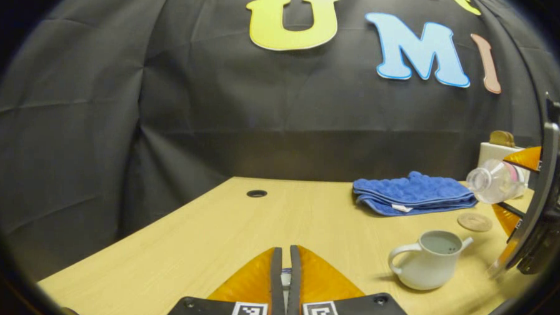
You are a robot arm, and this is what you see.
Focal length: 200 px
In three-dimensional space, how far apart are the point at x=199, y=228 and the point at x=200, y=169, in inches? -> 16.6 inches
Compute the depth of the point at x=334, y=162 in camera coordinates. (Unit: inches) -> 24.6 inches
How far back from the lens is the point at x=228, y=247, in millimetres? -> 290 millimetres
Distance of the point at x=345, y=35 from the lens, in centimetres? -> 54.9 centimetres
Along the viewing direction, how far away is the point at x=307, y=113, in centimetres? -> 61.3 centimetres
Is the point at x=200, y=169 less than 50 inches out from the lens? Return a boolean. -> true
